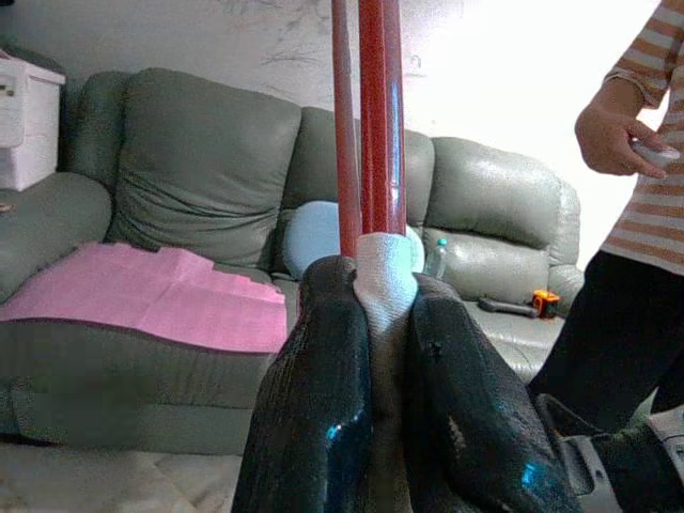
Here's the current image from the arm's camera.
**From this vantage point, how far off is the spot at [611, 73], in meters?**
About 0.803 m

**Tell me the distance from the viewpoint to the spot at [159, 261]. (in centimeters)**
About 115.1 cm

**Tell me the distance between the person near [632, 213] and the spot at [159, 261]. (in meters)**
About 1.107 m

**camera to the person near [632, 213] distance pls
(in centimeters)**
About 83.4 cm

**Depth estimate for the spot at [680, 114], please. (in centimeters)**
About 73.6 cm

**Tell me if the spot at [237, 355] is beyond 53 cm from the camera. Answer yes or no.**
Yes

